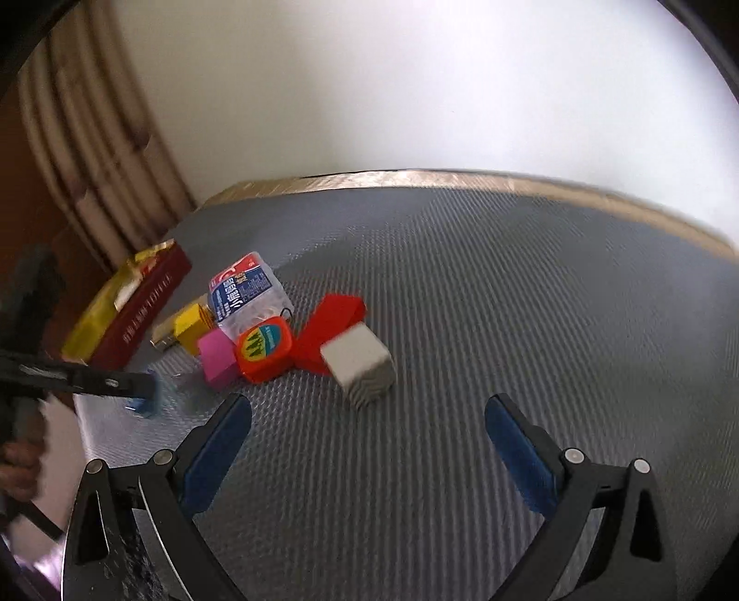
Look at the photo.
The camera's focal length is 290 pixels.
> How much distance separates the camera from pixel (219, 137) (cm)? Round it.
53
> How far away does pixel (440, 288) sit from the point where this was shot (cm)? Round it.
21
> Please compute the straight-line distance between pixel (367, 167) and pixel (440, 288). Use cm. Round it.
33
